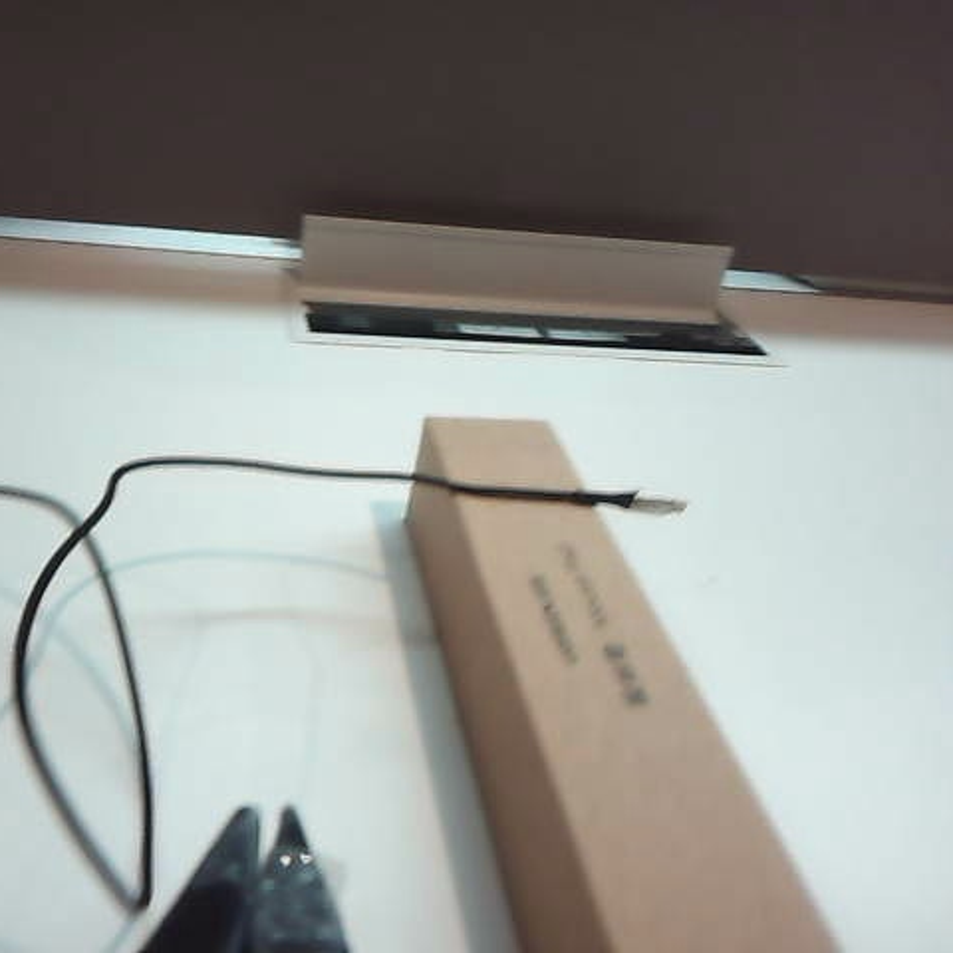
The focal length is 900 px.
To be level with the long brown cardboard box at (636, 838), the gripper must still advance 12 cm.
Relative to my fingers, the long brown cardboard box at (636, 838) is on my right.
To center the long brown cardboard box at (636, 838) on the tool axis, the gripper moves 9 cm to the right and 14 cm down.
